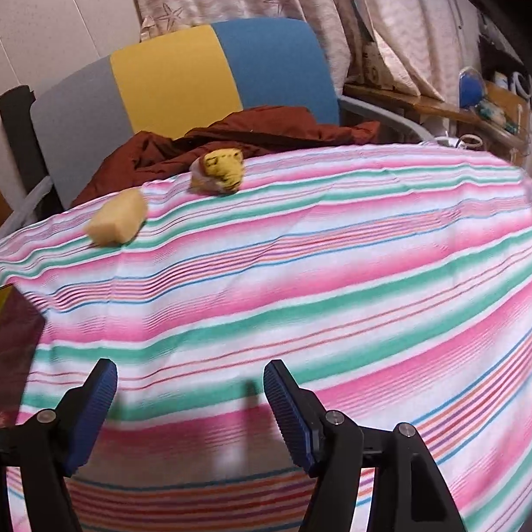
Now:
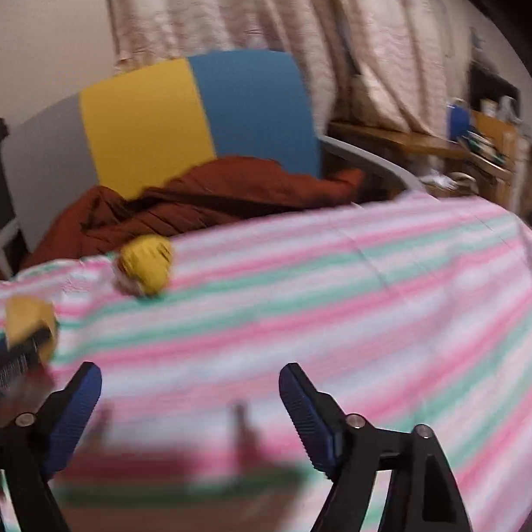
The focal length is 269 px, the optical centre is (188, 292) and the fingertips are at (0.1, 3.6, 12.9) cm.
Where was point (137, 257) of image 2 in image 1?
[220, 159]
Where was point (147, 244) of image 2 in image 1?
[224, 151]
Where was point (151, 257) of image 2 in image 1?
[231, 159]
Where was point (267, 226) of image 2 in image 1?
[308, 152]
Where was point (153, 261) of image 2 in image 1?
[233, 162]
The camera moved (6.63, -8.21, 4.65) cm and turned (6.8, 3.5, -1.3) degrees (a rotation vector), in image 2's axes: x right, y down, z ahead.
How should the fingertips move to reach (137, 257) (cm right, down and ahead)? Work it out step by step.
In image 1: (220, 159)
Lens distortion: noticeable, but triangulation still works here
With the camera's turn undone = (220, 159) rotated by (-6.8, -3.5, 1.3) degrees = (205, 198)
Parallax in x = 205 - 137 = 68 px
Pixels from centre = 205 - 188 = 17 px
Depth = (focal length * move right - pixels from centre * move ahead) / parallax = (269 * 6.63 - 17 * 4.65) / 68 = (1783.47 - 79.05) / 68 = 1704.42 / 68 = 25.1 cm
Right of the camera = (x - centre x) * depth / focal length = (137 - 188) * 25.1 / 269 = -4.8 cm
Down from the camera = (y - centre y) * depth / focal length = (257 - 292) * 25.1 / 269 = -3.3 cm
Offset = (right, down, depth) - fingertips = (-4.8, -3.3, 25.1) - (0.1, 3.6, 12.9) = (-4.9, -6.9, 12.2) cm
Between the fingers? no
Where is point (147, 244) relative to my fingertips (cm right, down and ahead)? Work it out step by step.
In image 1: (224, 151)
Lens distortion: too large to triangulate
Depth by eye ≈ 25.0 cm
Right of the camera ≈ -4.0 cm
Down from the camera ≈ -4.6 cm
Offset = (right, down, depth) - fingertips = (-4.0, -4.6, 25.0) - (0.1, 3.6, 12.9) = (-4.1, -8.2, 12.1) cm
Between the fingers? no
